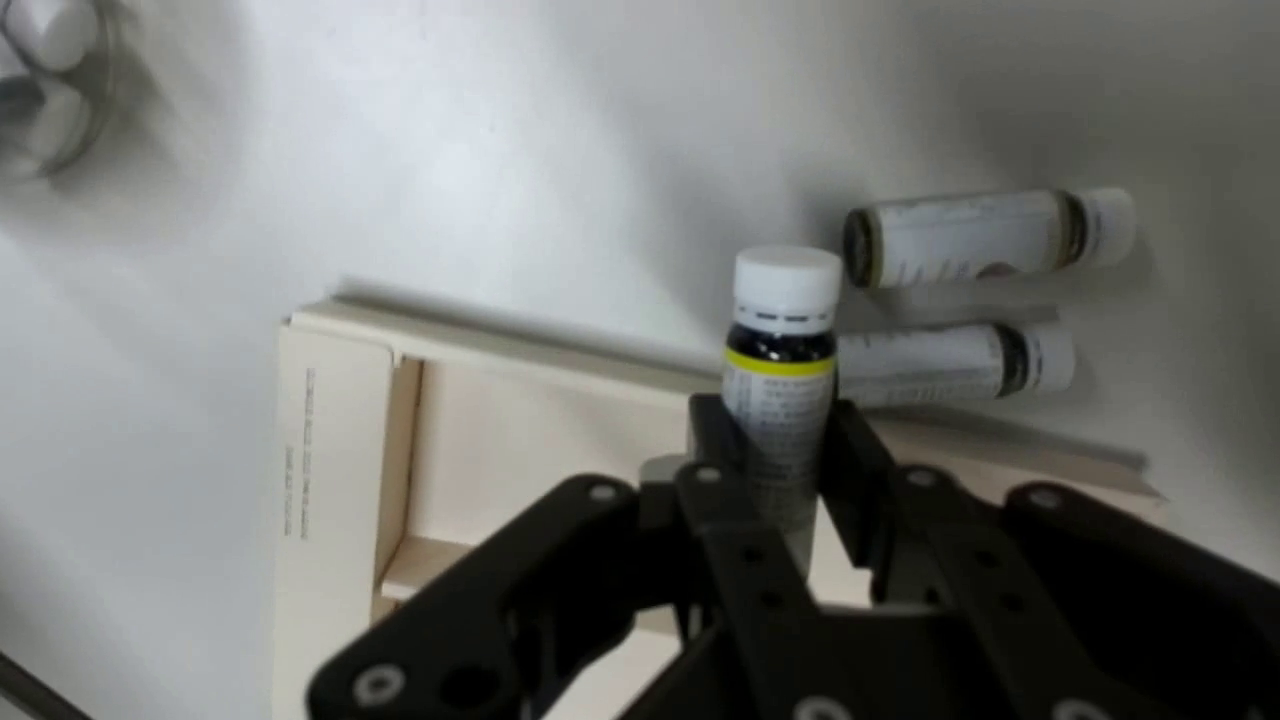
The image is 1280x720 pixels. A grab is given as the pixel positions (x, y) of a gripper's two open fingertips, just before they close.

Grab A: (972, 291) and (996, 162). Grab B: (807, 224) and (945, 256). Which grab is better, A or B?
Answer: A

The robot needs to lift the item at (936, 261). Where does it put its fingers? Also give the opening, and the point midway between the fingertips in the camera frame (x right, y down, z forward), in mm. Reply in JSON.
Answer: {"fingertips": [[974, 300], [982, 155]], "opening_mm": 45, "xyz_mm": [103, -41, 226]}

